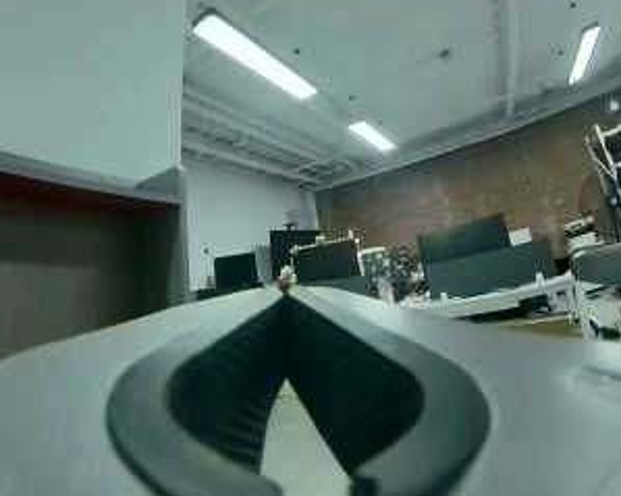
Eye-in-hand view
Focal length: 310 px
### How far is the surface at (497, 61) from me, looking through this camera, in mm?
That's 2861mm.

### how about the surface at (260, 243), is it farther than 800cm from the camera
no

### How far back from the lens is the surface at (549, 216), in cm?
The camera is 399.3cm from the surface at (549, 216).

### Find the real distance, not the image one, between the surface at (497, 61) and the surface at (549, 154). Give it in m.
approx 1.834m

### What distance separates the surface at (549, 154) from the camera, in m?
I'd estimate 3.887m.

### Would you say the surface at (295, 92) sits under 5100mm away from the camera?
yes

